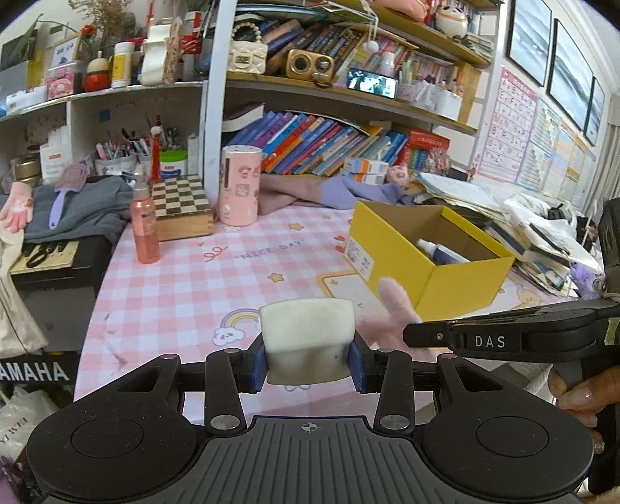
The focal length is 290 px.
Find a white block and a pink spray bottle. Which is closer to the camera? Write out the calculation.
White block: pixel (308, 333), depth: about 12.4 cm
Pink spray bottle: pixel (144, 225), depth: about 41.3 cm
Compare the depths: 12.4 < 41.3
Answer: white block
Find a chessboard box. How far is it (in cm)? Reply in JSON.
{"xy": [180, 207], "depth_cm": 54.5}
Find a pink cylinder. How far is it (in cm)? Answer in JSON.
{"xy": [239, 185], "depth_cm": 56.2}
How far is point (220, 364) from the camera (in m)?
0.090
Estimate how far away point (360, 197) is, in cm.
85.6
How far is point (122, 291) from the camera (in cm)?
38.4
